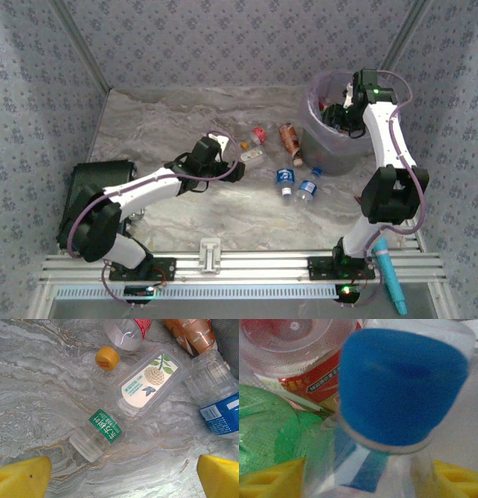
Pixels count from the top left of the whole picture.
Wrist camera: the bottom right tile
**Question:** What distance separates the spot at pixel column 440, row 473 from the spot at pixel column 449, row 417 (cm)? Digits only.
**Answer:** 21.3

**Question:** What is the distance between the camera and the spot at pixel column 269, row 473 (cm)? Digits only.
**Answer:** 7.1

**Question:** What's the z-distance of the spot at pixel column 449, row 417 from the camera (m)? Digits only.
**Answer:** 0.246

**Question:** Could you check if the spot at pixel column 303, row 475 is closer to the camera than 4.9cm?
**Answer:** No.

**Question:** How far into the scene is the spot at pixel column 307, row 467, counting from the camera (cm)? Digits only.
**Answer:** 8.9

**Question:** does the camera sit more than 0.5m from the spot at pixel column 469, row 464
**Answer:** No.

